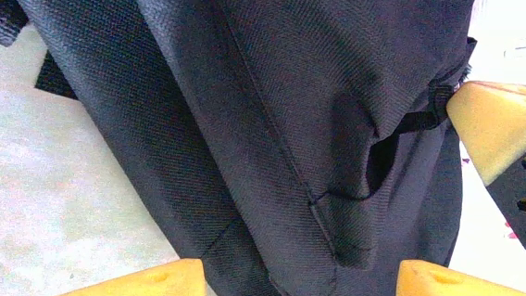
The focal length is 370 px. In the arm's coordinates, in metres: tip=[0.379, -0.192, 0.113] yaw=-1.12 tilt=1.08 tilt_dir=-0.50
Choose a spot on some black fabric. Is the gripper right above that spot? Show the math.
Black fabric: at (247, 59)
Spot straight below the gripper: (104, 213)
Offset right in the picture: about 0.004 m
Offset up in the picture: about 0.055 m
Picture right, in the arm's axes = (cos(yaw), sin(yaw)) = (cos(-1.12), sin(-1.12)) = (0.436, -0.900)
Picture up, in the arm's axes = (-sin(yaw), cos(yaw)) = (0.900, 0.436)
Move = offset right * picture right + offset up * picture up = 0.004 * (0.436, -0.900) + 0.055 * (0.900, 0.436) = (0.051, 0.020) m
Goal = tip + move = (0.379, -0.192) + (0.051, 0.020) = (0.430, -0.172) m
Distance to move = sqrt(0.051^2 + 0.020^2) = 0.055 m
Lined up (within 0.02 m)? 0.055 >= 0.02, so no
